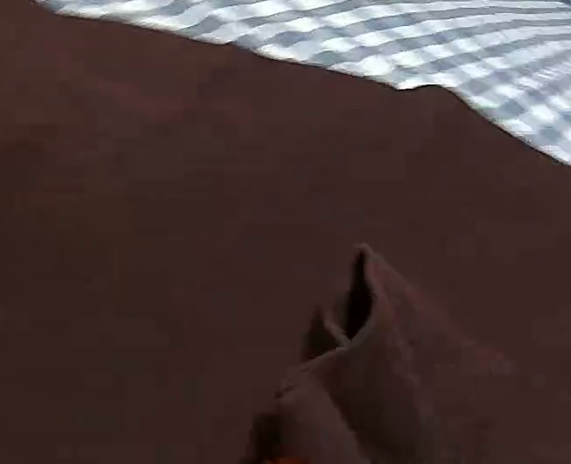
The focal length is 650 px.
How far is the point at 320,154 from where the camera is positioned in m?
0.292

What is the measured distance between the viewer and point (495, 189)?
1.054ft

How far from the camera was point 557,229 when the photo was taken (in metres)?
0.313

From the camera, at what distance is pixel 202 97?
0.298 m

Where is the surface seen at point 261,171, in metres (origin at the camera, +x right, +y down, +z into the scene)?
(-0.010, -0.025, 0.268)

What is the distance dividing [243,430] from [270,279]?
65 mm

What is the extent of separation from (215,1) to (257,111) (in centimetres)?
16.1

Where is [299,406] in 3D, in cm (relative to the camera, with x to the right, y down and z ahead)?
(0.3, 4.0, 14.6)

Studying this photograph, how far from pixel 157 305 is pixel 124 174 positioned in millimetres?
65

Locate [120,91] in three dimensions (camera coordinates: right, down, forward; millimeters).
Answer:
(-74, -63, 279)

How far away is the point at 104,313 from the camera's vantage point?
0.189 metres

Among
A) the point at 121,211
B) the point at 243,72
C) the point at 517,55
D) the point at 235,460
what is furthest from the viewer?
the point at 517,55

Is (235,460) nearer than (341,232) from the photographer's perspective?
Yes

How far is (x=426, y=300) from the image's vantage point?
9.30 inches

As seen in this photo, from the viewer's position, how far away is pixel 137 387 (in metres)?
0.172

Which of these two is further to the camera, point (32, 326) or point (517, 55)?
point (517, 55)

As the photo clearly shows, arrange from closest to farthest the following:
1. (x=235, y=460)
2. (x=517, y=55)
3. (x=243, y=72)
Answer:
1. (x=235, y=460)
2. (x=243, y=72)
3. (x=517, y=55)

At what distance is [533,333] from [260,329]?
0.386ft

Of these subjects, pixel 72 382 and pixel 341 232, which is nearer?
pixel 72 382

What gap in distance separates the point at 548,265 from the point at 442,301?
3.11 inches

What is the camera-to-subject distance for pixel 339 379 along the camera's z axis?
154mm

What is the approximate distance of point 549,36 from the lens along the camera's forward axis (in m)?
0.650

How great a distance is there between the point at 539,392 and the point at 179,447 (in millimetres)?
136
